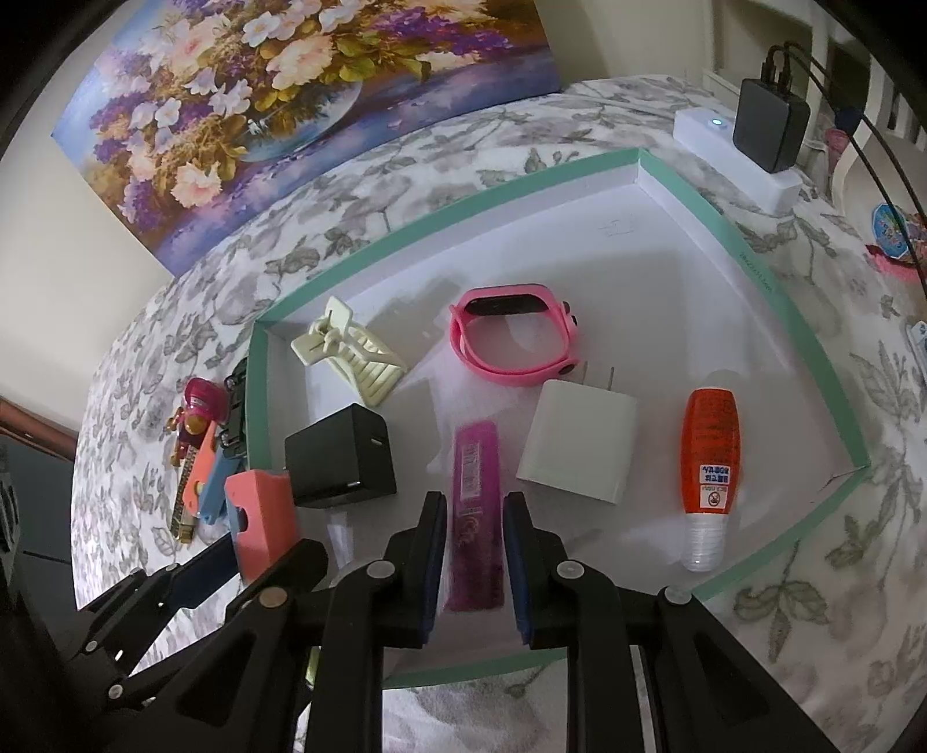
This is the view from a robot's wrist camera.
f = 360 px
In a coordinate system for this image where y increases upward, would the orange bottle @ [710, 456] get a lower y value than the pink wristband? yes
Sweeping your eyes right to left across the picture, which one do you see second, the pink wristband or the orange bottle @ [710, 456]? the pink wristband
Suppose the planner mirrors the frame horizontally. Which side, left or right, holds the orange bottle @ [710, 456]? left
